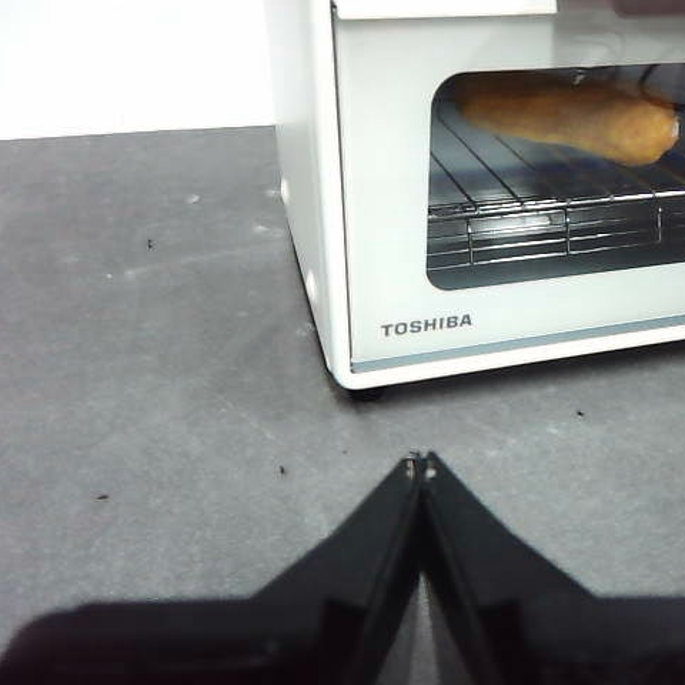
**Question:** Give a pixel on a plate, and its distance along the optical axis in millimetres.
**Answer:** I can't spot any plate.

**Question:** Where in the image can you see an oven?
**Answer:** (381, 184)

